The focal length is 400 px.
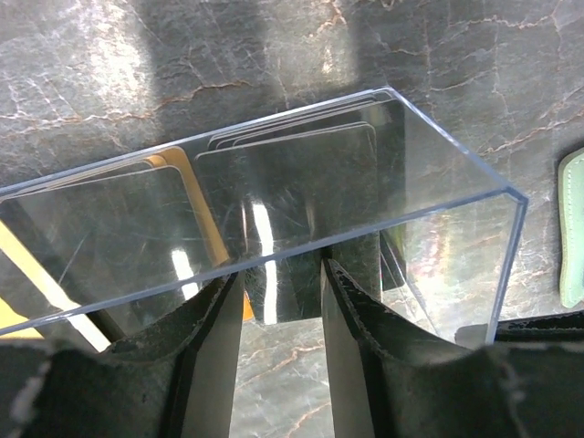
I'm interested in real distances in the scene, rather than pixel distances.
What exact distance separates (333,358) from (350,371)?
0.095 ft

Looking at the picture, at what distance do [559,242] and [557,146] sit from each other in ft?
0.196

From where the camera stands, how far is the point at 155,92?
11.4 cm

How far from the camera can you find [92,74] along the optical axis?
10.8 cm

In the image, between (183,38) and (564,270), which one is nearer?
(183,38)

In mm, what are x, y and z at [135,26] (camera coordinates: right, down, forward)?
(-41, -51, 103)

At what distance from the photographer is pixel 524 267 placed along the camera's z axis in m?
0.197

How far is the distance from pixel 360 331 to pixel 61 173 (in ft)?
0.333

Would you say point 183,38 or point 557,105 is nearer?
point 183,38

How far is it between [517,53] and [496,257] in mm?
97

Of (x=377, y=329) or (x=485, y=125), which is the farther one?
(x=485, y=125)

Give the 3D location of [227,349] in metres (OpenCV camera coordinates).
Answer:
(-0.017, 0.034, 0.102)

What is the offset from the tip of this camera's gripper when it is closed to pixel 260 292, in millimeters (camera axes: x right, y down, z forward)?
(-8, 9, 2)

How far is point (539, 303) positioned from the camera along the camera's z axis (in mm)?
219

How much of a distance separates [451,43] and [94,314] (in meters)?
0.155

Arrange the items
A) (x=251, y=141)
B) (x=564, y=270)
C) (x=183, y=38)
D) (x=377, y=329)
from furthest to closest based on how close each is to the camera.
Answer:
(x=564, y=270)
(x=251, y=141)
(x=183, y=38)
(x=377, y=329)

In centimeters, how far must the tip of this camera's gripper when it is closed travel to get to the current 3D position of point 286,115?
5.7

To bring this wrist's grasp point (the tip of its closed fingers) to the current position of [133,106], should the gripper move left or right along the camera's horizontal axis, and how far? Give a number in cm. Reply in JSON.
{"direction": "left", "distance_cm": 4.3}

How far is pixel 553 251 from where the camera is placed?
0.634 ft

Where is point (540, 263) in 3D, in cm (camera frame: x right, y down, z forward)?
(12.4, 2.2, 19.8)

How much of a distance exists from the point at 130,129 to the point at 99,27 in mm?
28

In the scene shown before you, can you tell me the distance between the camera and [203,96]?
0.384 ft

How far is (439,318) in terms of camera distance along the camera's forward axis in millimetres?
210

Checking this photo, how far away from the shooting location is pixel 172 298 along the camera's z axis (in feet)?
0.524

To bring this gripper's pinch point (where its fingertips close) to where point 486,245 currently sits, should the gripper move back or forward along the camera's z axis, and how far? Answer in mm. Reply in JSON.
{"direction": "forward", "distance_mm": 32}

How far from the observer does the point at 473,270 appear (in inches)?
7.51

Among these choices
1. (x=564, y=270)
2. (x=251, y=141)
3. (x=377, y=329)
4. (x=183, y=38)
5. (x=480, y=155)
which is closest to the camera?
(x=377, y=329)
